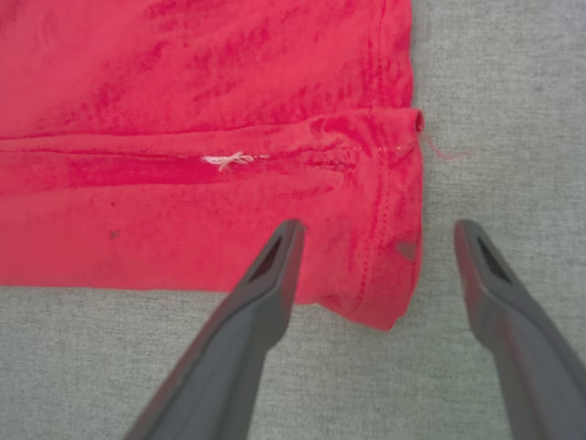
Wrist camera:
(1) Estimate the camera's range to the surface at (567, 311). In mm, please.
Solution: 129
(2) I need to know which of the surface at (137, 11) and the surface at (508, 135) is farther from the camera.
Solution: surface at (137, 11)
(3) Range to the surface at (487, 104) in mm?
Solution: 140
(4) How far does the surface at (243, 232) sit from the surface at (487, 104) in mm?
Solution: 109
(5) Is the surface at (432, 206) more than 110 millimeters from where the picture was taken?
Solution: yep
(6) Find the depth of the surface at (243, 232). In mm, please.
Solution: 154
